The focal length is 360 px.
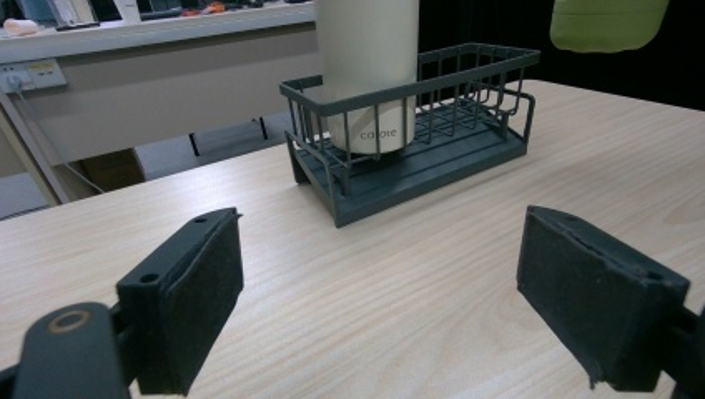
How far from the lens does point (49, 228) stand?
33.9 cm

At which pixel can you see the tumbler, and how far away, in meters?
(366,68), 0.270 meters

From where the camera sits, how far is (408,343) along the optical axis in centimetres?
20.3

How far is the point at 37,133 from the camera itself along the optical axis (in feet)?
4.094

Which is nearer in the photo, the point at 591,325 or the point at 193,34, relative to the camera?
the point at 591,325

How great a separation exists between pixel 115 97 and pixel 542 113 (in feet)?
4.639

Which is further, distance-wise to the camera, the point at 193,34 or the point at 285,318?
the point at 193,34

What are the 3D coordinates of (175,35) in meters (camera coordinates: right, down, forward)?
(-0.634, -0.588, 1.283)

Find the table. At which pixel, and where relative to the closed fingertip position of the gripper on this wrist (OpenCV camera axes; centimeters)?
(501, 275), offset (9.0, 4.3, 12.8)

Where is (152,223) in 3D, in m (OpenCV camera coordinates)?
(-0.186, 0.022, 0.333)

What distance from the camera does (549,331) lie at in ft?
0.661

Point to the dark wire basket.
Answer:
[466, 158]

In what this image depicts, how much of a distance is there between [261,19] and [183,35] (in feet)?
0.963

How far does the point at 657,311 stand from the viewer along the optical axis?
2.51 inches

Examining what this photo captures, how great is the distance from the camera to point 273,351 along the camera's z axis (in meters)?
0.205

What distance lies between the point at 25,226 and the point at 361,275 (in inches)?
13.17

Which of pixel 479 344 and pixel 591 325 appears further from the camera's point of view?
pixel 479 344

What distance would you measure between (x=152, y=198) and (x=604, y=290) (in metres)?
0.399

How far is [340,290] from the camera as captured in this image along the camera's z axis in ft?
0.793

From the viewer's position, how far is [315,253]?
10.88 inches
